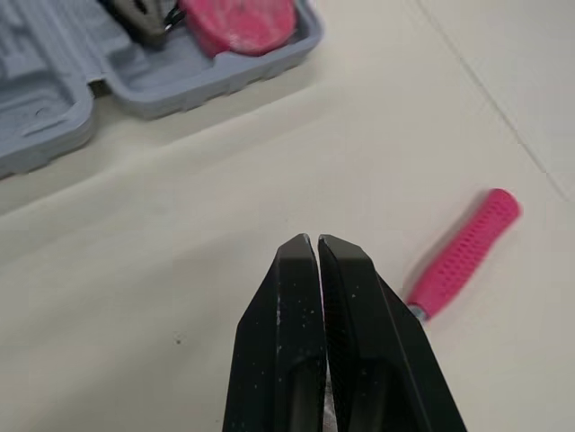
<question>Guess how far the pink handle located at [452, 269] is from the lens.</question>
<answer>18.3 centimeters</answer>
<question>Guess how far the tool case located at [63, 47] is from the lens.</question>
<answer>14.7 centimeters</answer>
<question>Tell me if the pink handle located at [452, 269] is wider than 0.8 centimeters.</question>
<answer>yes</answer>
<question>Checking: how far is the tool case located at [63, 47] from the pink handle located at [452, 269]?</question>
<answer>21.0 centimeters</answer>
